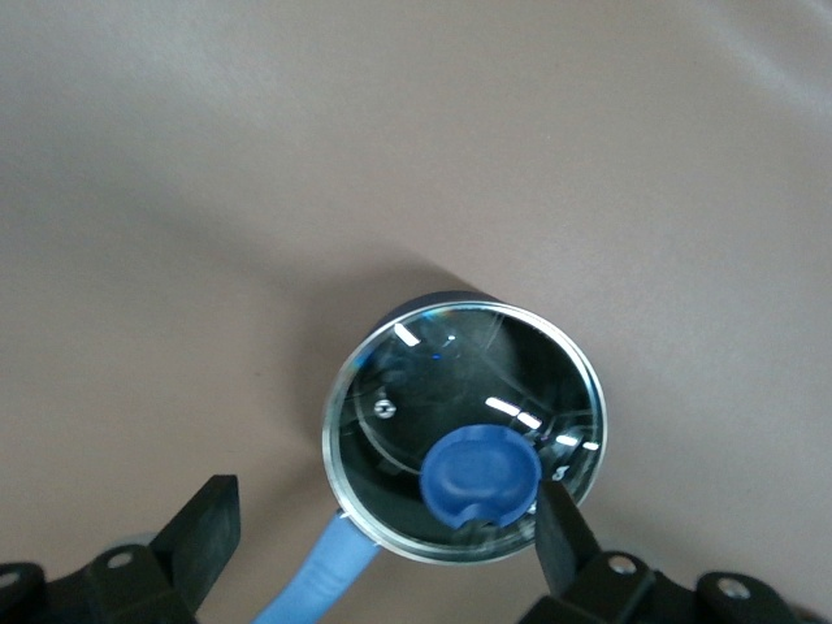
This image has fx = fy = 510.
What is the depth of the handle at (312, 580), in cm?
32.9
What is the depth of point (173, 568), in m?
0.113
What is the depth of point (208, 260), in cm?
35.8
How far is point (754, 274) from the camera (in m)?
0.381
